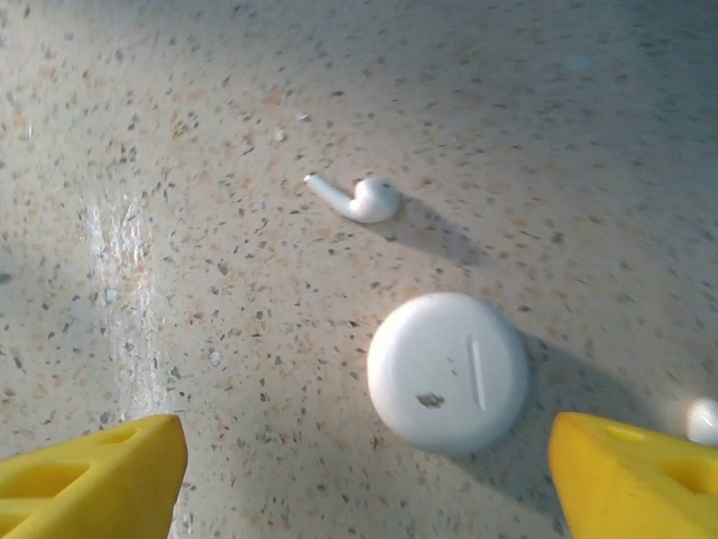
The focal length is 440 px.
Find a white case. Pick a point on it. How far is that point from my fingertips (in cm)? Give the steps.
Where the fingertips would meet: at (367, 437), depth ≈ 9.3 cm
White case: at (449, 371), depth ≈ 12.8 cm
Forward = object depth − fingertip depth = 12.8 − 9.3 = 3.5 cm
Right of the fingertips ≈ 2.4 cm
Down from the fingertips ≈ -0.6 cm
Straight-line distance = √(forward² + right² + down²) = √(3.5² + 2.4² + (-0.6)²) = 4.3 cm
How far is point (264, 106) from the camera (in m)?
0.162
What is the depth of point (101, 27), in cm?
16.3
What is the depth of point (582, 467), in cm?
8.1
